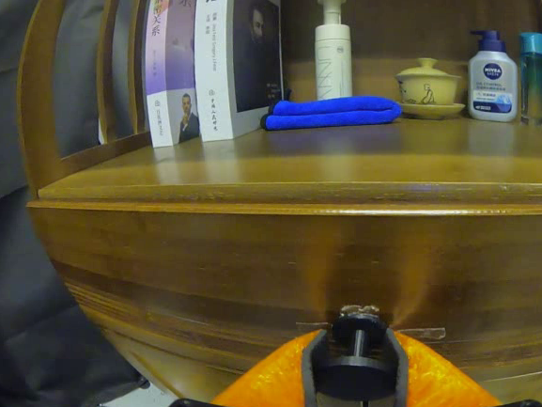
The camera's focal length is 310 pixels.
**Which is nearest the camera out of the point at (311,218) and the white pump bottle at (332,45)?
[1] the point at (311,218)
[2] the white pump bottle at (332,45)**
1

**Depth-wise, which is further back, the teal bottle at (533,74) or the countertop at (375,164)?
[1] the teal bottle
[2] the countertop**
1

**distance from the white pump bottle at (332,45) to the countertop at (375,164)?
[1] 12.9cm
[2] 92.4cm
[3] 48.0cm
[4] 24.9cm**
4

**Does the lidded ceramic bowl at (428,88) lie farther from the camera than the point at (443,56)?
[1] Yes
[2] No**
2

